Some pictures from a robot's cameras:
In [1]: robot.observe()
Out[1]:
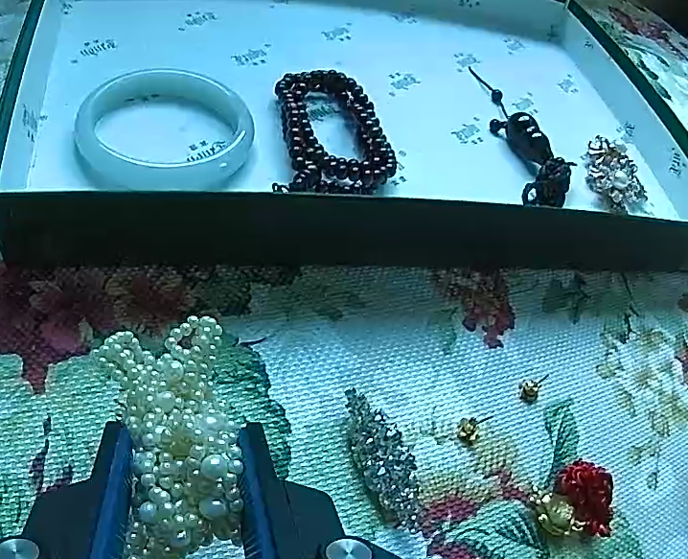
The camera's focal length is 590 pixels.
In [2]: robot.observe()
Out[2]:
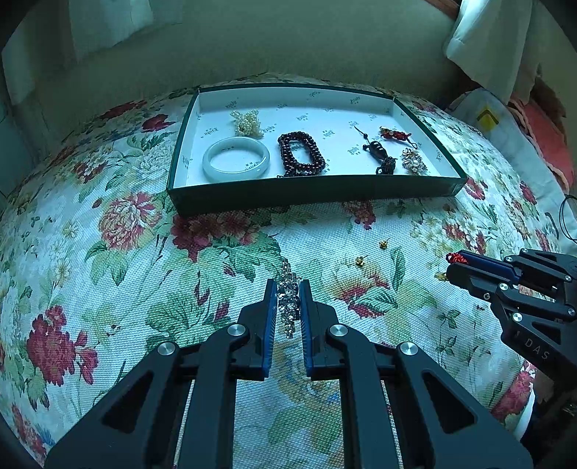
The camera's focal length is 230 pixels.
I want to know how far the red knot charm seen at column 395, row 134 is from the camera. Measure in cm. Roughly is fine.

About 29 cm.

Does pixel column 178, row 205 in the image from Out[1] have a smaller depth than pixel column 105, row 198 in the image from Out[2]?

Yes.

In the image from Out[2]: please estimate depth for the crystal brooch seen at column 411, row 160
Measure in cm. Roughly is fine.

About 25 cm.

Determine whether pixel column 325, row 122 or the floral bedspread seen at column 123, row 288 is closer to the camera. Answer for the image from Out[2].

The floral bedspread seen at column 123, row 288.

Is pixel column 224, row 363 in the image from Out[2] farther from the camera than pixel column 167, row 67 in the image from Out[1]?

No.

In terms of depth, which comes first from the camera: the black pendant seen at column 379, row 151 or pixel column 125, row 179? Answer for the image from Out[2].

Pixel column 125, row 179.

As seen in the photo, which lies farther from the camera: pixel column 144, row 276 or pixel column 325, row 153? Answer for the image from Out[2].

Pixel column 325, row 153.

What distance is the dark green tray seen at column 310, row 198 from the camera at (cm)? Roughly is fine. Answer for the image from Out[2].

About 20 cm.

